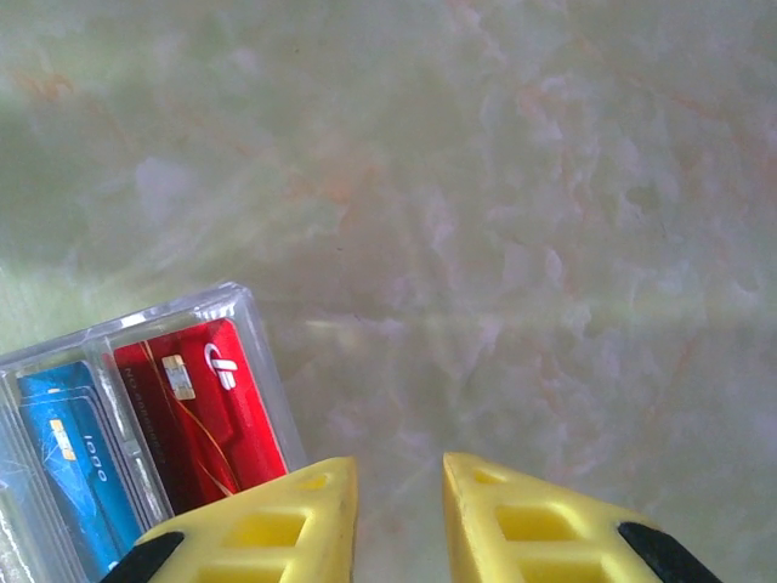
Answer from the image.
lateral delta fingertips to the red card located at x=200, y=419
Should be 4.2 cm left.
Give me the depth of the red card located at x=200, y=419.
Maybe 9.9 cm.
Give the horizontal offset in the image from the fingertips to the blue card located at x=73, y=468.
Best guess: 8.1 cm left.
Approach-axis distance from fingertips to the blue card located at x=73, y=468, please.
Still 1.8 cm.
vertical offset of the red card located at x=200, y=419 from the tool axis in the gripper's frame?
About 0.6 cm up.
